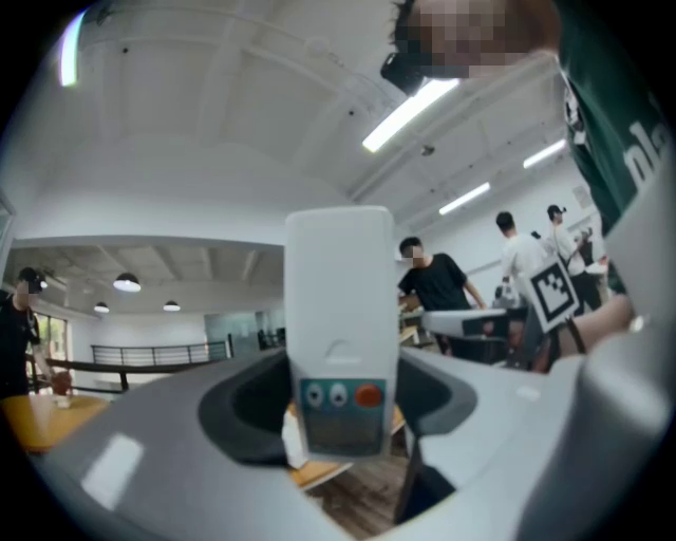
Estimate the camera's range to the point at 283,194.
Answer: That's 6.5 ft.
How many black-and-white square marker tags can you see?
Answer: I can see one black-and-white square marker tag.
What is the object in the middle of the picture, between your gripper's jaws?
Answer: A white remote control
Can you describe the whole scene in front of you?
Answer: I'm in a bright indoor room with white walls, a high white ceiling and long strip lights, seen through a wide fisheye lens. Several people are standing around the room, some of them near tables. My gripper is in the foreground, with a white handheld device that has a few buttons between its jaws.
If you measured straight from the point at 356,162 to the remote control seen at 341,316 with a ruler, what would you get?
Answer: About 9.9 ft.
